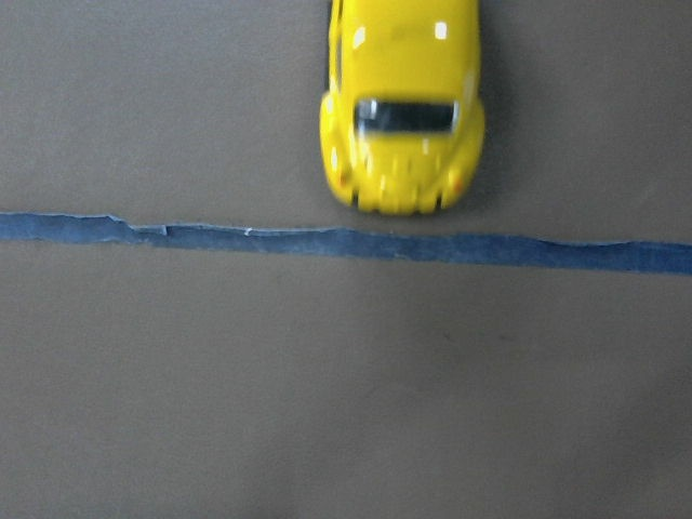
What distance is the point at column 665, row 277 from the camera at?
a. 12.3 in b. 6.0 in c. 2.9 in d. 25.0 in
b

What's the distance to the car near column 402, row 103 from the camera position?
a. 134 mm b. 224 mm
a

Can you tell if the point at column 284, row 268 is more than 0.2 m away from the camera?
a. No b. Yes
a

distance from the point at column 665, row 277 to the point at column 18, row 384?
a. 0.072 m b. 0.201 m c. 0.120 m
b

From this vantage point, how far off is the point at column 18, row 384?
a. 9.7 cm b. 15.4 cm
b

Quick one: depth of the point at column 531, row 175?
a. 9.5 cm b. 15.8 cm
b

